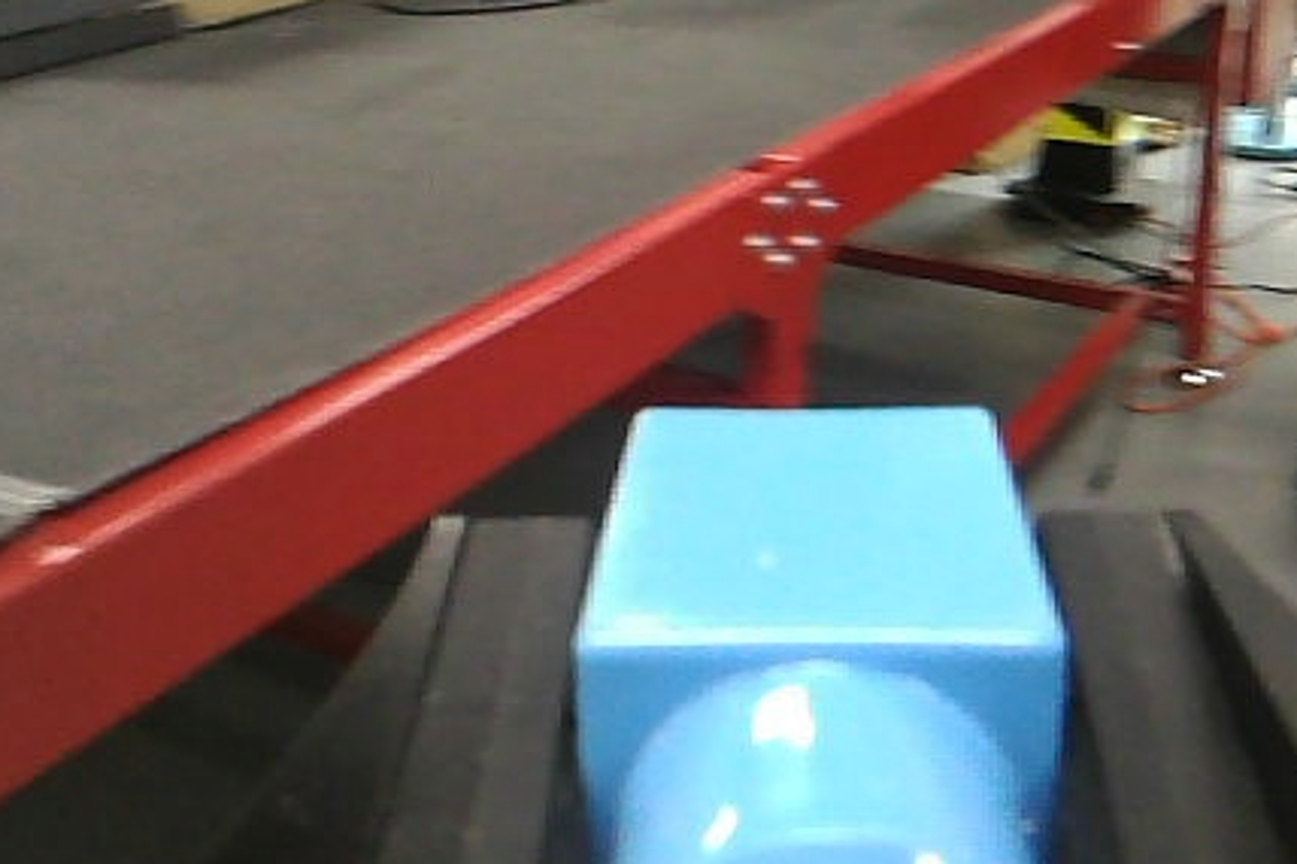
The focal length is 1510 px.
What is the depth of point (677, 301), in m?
1.024
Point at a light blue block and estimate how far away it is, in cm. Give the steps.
Pixel: (816, 677)
Opposite edges: (577, 704), (1065, 699)
Size in pixels = √((1065 - 577)² + (704 - 699)²) = 488 px
True size ≈ 3.0 cm
Distance = focal length × true size / size in pixels = 1510 × 3.0 / 488 = 9.3 cm
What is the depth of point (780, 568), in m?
0.097
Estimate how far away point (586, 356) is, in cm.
94.2
